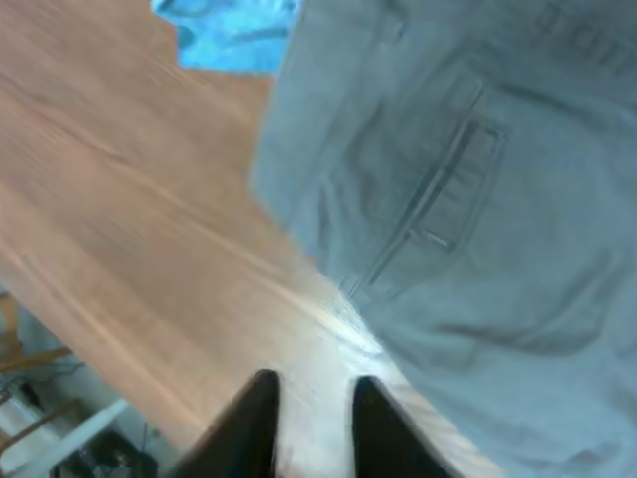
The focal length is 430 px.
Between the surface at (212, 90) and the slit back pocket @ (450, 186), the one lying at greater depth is the surface at (212, 90).
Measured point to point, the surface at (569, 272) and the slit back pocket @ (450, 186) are 83 millimetres apart.
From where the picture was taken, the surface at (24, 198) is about 449 millimetres away.
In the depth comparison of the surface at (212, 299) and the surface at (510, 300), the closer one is the surface at (510, 300).
